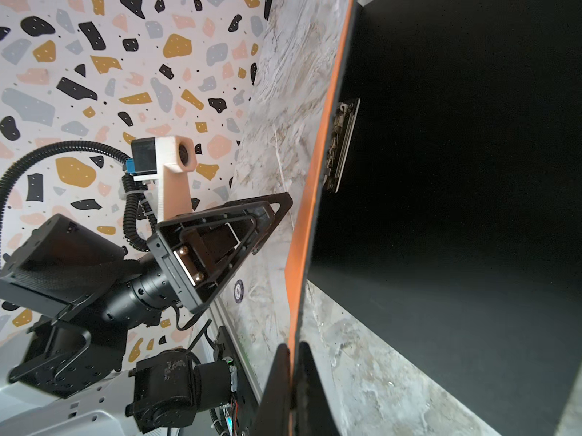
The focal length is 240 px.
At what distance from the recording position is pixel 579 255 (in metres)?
0.123

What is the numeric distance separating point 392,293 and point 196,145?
0.545m

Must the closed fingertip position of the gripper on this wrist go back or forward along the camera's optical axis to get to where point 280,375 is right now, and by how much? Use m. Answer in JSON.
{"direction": "back", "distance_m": 0.019}

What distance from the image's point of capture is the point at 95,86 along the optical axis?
1.571 ft

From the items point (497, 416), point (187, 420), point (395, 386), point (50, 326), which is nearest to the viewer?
point (497, 416)

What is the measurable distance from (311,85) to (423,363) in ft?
1.099

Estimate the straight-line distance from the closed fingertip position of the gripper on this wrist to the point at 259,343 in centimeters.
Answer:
32.0

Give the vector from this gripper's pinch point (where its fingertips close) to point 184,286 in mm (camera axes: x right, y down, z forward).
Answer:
(-74, -4, 78)

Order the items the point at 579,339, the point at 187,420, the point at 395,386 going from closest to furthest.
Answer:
the point at 579,339
the point at 395,386
the point at 187,420

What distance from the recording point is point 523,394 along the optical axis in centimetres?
13.3

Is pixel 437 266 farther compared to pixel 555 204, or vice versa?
pixel 437 266

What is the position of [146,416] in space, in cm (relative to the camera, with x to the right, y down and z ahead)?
(-19.0, 24.4, 32.3)

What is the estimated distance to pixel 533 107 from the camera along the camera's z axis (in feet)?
0.468

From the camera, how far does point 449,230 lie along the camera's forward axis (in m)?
0.174

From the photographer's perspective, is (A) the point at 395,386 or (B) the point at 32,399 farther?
(B) the point at 32,399

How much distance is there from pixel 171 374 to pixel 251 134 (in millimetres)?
421

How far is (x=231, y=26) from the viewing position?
554 millimetres

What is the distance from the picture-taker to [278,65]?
17.82 inches

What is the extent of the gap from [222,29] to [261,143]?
0.292 metres

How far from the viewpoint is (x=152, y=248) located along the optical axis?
0.608 ft

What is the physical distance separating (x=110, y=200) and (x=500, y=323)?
0.664 m

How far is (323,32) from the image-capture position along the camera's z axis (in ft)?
1.127

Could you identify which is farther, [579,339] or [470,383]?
[470,383]

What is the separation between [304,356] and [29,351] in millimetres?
304

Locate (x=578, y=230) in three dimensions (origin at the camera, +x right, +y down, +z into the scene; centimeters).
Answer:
(14.7, 0.6, 12.4)

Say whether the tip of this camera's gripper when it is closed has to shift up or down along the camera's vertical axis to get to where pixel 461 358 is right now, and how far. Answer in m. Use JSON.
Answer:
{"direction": "down", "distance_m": 0.036}

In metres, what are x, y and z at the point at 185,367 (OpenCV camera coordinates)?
(-0.161, 0.212, 0.374)
